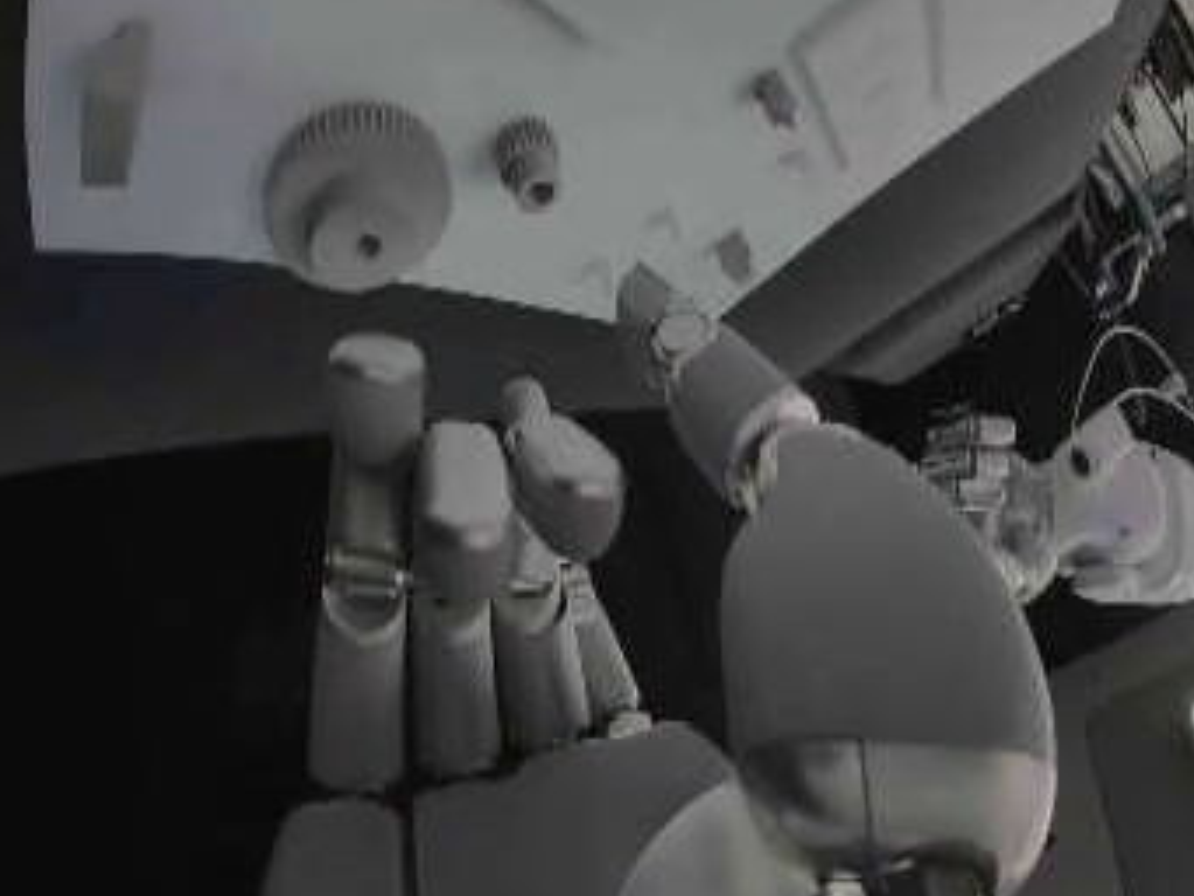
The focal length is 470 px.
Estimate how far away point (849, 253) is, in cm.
39.2
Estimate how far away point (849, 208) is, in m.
0.298
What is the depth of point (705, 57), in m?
0.145
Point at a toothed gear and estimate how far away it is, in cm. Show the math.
Location: (358, 194)
Edges: (358, 103), (358, 288)
Apparent span = 288 - 103 = 185 px
Actual span ≈ 4.7 cm
Depth = focal length · actual span / apparent span = 470 · 4.7 / 185 = 11.9 cm
